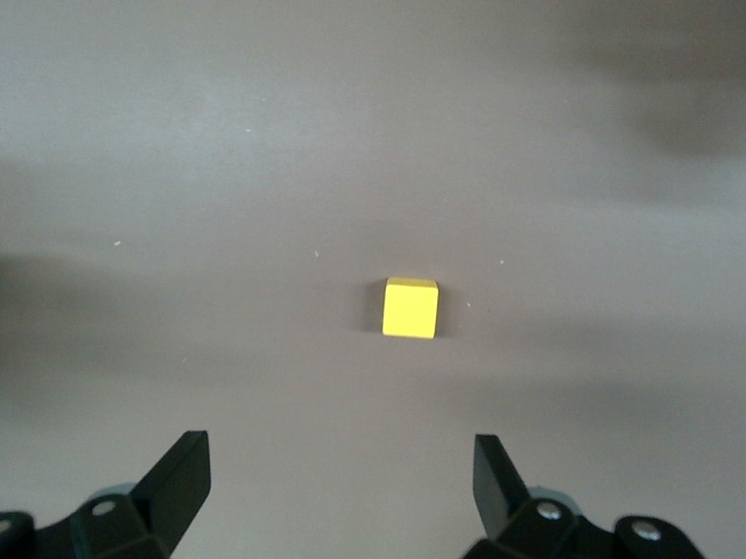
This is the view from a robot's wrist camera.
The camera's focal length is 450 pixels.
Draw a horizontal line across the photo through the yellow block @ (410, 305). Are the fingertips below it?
yes
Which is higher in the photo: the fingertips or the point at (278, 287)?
the point at (278, 287)
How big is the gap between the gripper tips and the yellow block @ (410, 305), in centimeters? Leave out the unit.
26.1
